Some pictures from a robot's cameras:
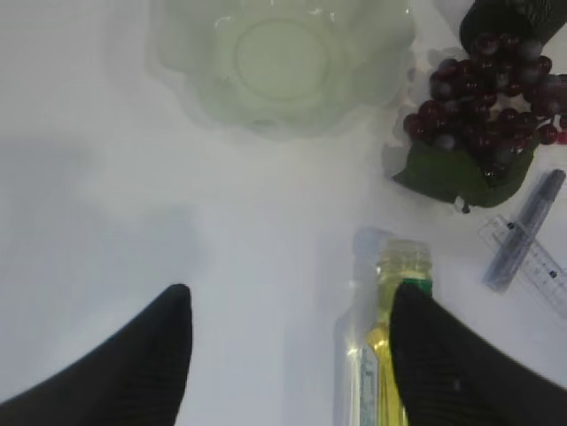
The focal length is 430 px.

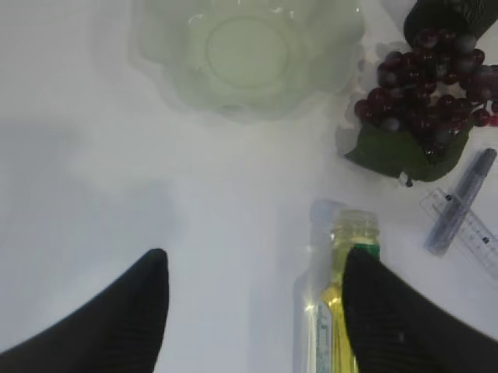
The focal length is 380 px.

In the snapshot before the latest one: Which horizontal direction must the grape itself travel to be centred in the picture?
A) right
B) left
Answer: B
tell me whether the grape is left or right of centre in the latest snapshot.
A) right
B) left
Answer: A
